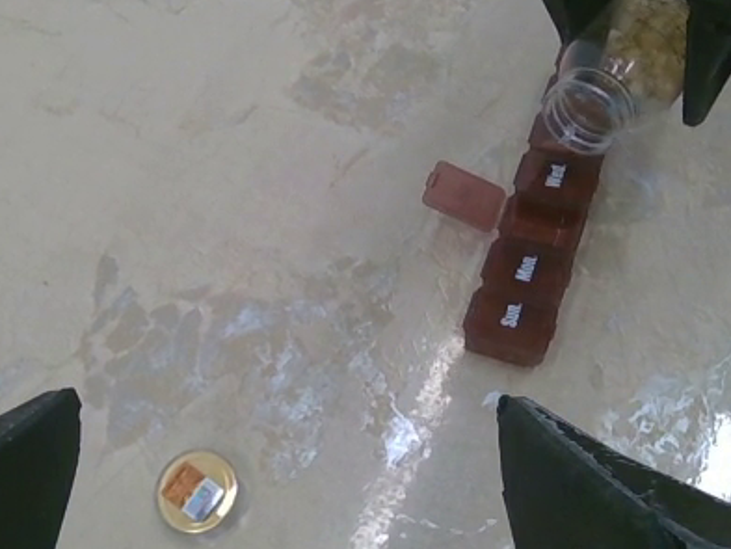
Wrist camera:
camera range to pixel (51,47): 0.504m
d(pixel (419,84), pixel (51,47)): 0.266m
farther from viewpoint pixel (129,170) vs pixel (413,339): pixel (129,170)
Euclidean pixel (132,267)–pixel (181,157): 0.079m
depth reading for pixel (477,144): 0.419m
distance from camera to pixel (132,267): 0.402m
